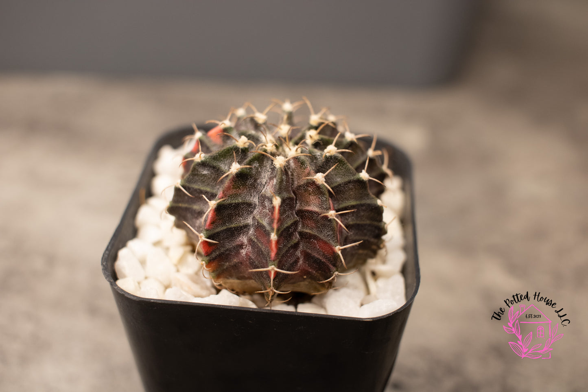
I'm curious how wide the variegated cactus near column 280, row 200 is.
Something like 1.8 inches.

what is distance between the white pebble near column 220, row 299 and the variegated cactus near column 280, row 200
My estimate is 1.1 inches.

what length is the white pebble near column 220, row 299
I'd guess 0.4 inches.

i need the depth for the white pebble near column 220, row 299
Close to 7.1 inches.

Depth estimate for the variegated cactus near column 280, row 200, please.
6.6 inches, roughly.

